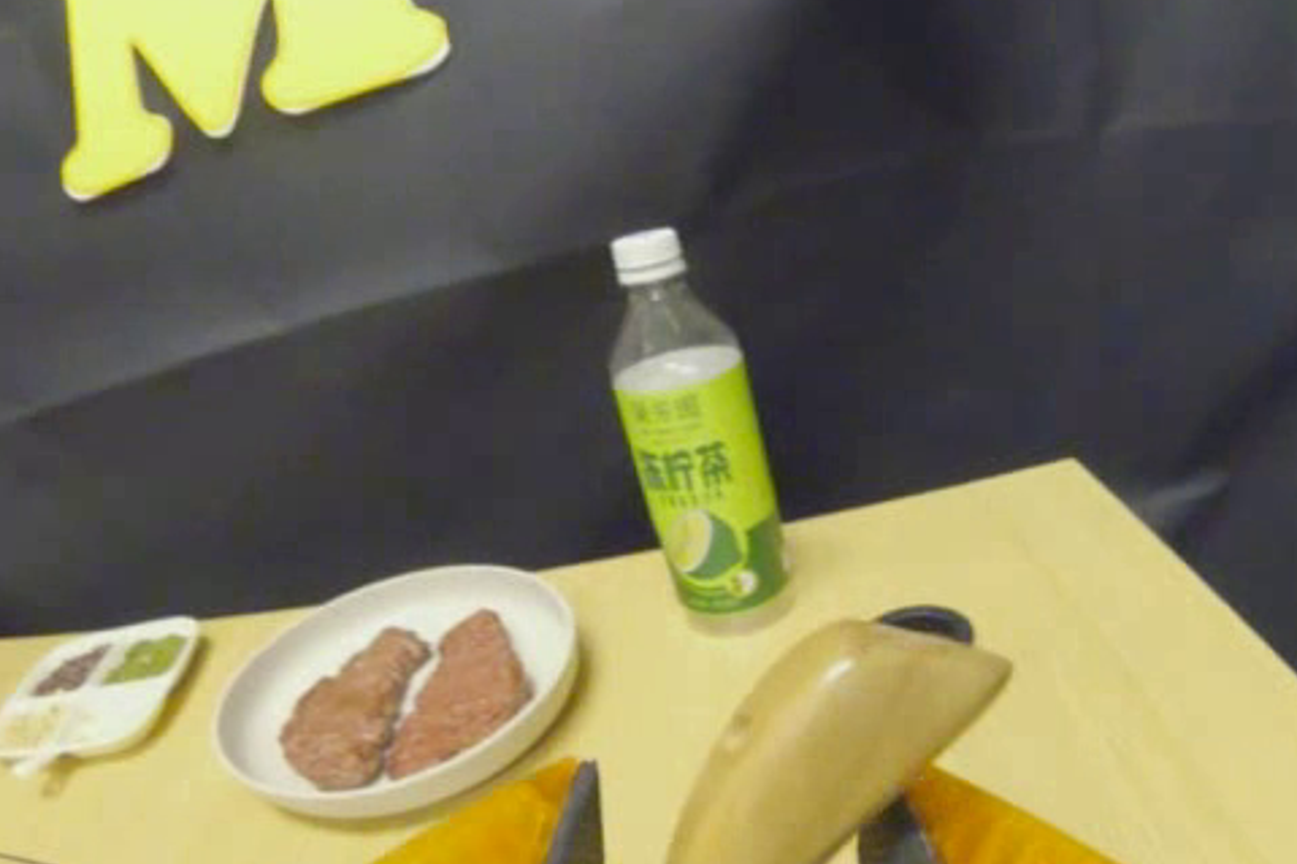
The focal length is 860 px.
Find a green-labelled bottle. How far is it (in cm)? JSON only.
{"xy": [694, 434], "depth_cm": 36.7}
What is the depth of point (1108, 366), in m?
0.619
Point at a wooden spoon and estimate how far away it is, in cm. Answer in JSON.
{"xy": [751, 846], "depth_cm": 10.1}
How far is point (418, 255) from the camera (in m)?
0.559
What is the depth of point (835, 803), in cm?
10.3
